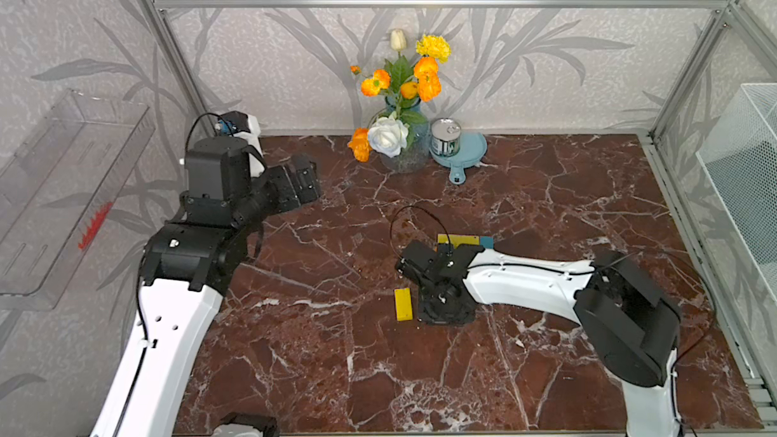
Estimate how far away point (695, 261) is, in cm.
101.1
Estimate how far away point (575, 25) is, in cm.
104.5
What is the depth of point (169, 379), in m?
0.415
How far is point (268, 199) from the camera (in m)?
0.600
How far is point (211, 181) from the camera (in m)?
0.495
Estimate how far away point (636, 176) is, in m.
1.151
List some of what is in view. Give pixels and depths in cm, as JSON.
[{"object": "red clip in shelf", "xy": [96, 223], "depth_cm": 66.8}, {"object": "silver metal can", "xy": [445, 130], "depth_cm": 116.3}, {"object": "artificial flower bouquet", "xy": [413, 75], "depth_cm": 78.6}, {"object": "blue glass vase", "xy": [401, 110], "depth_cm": 101.6}]
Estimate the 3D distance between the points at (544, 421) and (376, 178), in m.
0.621
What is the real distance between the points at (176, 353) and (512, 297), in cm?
38.7
